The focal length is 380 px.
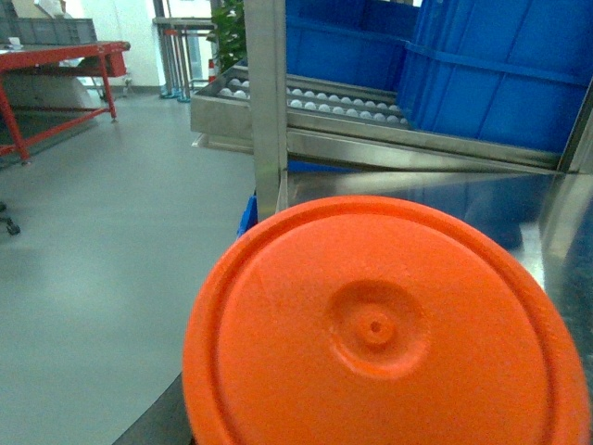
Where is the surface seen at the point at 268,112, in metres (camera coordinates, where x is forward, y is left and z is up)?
(0.687, 0.067, 0.219)

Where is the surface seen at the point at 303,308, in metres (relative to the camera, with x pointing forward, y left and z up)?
(0.076, 0.000, -0.016)

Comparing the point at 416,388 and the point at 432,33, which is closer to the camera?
the point at 416,388

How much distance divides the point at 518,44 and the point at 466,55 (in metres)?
0.10

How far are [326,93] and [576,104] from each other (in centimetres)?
64.6

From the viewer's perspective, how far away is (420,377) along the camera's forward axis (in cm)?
7.0

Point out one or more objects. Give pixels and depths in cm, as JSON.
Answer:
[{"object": "orange disc", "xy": [384, 328], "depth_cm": 7.3}]

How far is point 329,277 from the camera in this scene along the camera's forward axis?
0.256 ft

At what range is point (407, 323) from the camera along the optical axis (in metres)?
0.07

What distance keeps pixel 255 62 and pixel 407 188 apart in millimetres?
345

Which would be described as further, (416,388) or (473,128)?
(473,128)

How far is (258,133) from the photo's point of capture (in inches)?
27.83

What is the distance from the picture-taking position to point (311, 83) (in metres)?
1.13

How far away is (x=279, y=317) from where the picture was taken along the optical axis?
0.248 ft

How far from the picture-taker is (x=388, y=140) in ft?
2.52

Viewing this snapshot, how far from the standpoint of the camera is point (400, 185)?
68.8 centimetres

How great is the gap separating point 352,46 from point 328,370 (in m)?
1.23

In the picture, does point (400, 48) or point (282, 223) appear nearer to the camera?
point (282, 223)
